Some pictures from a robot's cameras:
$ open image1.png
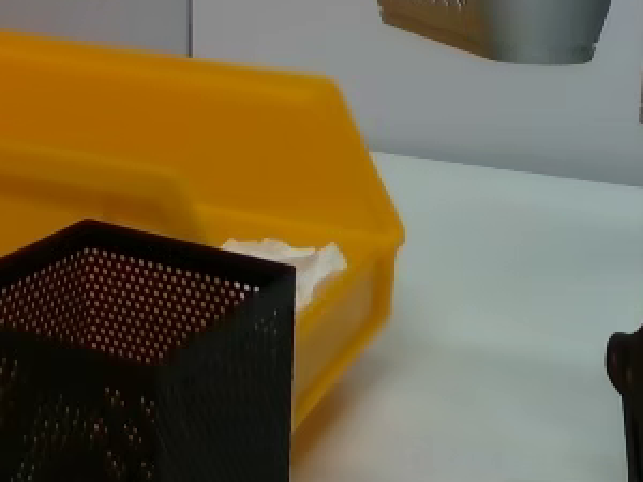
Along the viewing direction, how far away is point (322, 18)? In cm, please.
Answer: Around 83.7 centimetres.
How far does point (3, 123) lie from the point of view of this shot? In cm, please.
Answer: Around 57.0 centimetres.
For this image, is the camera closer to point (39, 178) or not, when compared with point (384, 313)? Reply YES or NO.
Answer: YES.
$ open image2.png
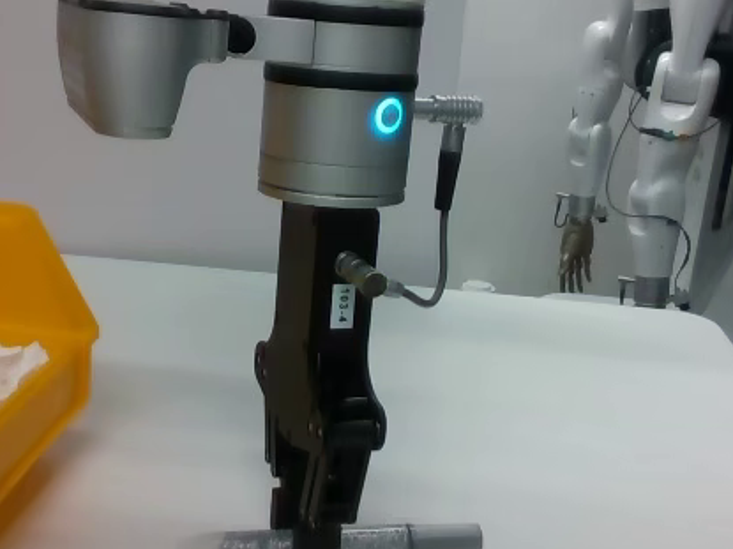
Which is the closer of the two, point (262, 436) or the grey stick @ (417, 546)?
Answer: The grey stick @ (417, 546).
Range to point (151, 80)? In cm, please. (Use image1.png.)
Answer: Around 54.1 centimetres.
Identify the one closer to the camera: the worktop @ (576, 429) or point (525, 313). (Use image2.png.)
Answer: The worktop @ (576, 429).
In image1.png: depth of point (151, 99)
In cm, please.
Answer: Around 54.3 centimetres.
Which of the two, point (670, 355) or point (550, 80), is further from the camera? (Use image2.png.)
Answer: Point (550, 80).
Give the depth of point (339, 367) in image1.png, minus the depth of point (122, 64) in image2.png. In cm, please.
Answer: 15.3 centimetres.
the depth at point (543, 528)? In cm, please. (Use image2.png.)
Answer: Around 50.1 centimetres.
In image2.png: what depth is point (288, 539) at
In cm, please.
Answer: Around 44.7 centimetres.
